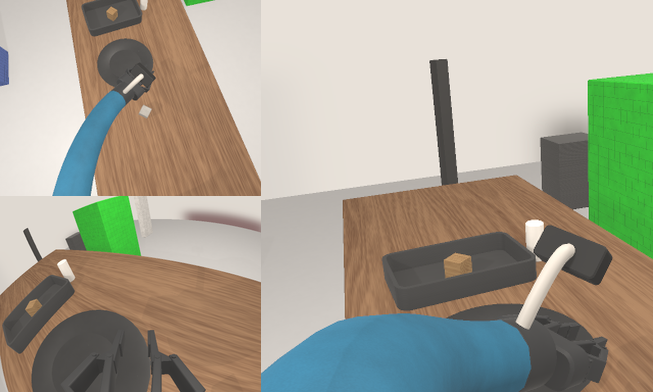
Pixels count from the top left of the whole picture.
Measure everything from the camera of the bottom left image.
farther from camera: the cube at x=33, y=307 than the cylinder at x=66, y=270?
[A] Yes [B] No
B
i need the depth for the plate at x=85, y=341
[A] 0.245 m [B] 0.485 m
A
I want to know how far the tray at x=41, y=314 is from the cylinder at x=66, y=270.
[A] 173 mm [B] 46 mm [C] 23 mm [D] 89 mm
A
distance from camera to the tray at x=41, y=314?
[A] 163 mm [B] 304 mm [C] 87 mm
B
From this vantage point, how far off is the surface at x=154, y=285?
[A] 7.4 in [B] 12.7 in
B
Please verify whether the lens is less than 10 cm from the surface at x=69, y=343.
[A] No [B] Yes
A
